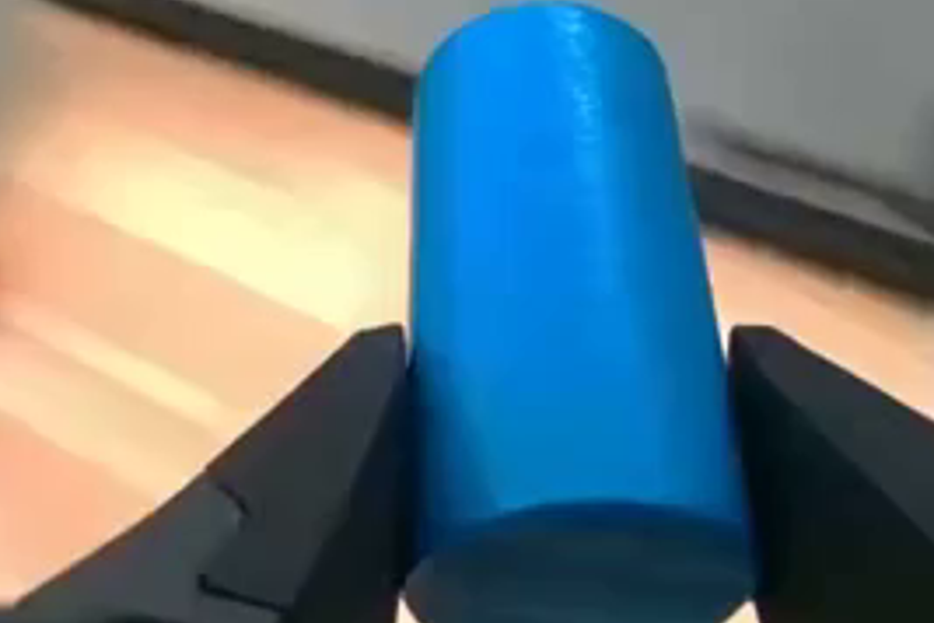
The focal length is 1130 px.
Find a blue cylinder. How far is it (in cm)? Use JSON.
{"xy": [582, 512], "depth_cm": 8.3}
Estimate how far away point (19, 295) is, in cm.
49.5
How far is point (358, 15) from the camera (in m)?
1.821
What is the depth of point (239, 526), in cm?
6.7
